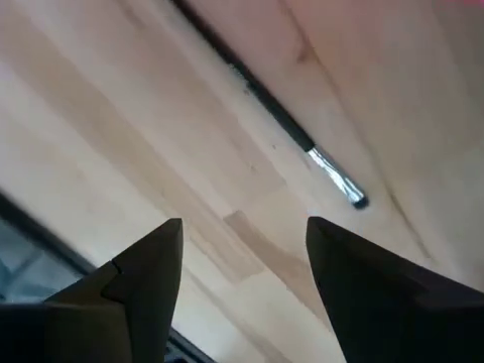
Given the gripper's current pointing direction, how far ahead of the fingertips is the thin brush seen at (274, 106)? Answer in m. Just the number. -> 0.058
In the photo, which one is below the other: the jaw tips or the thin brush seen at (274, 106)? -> the jaw tips
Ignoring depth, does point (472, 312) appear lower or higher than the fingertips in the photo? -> lower
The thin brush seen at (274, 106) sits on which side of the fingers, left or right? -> right
